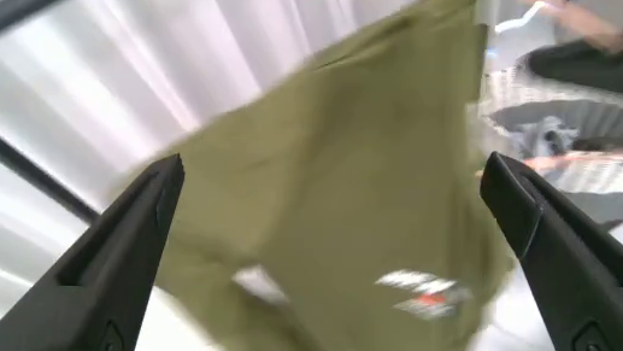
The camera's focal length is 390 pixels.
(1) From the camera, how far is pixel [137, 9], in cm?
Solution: 97.0 cm
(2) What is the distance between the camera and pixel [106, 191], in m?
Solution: 1.211 m
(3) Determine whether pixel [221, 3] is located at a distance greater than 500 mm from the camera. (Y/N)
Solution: Y
